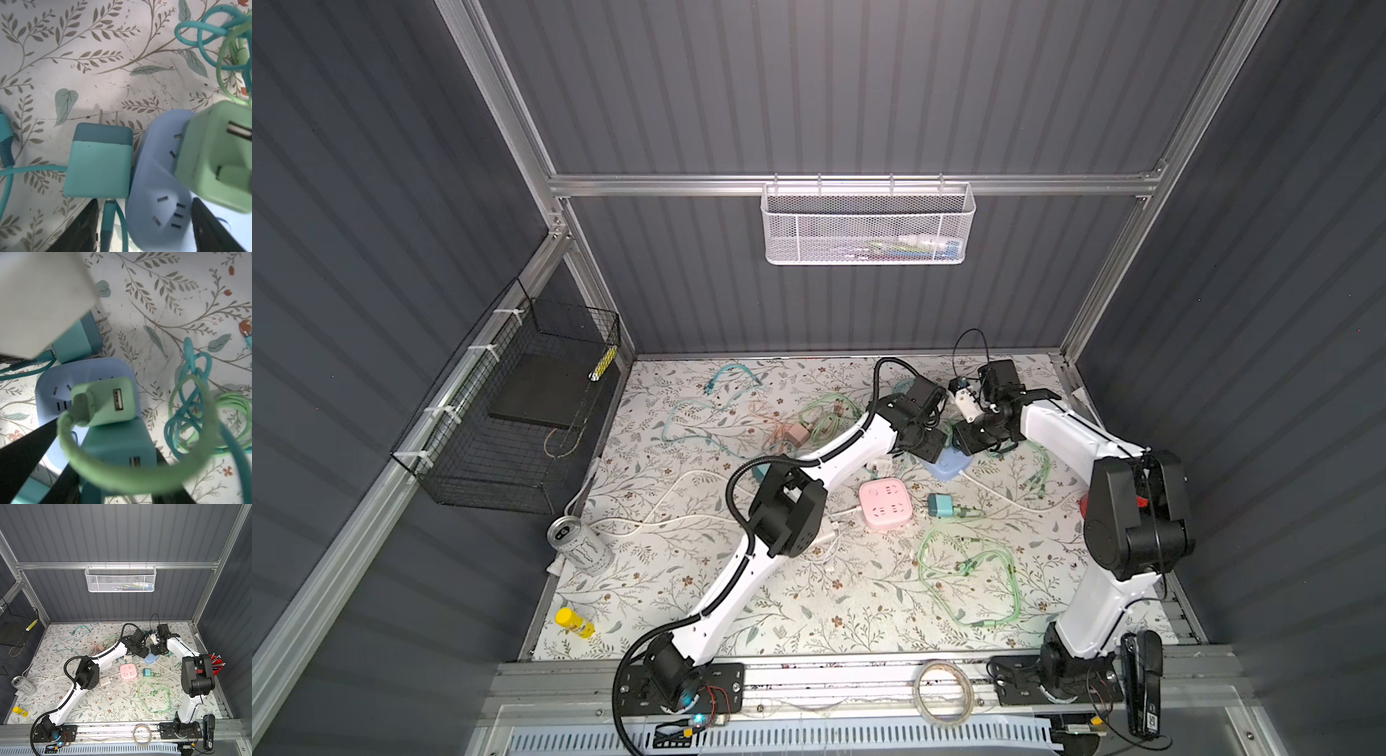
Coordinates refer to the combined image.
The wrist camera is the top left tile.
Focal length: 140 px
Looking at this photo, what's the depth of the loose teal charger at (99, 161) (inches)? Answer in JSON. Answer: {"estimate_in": 3.7}
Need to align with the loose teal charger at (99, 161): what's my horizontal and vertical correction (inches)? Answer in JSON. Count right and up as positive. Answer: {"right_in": -1.1, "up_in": 1.0}
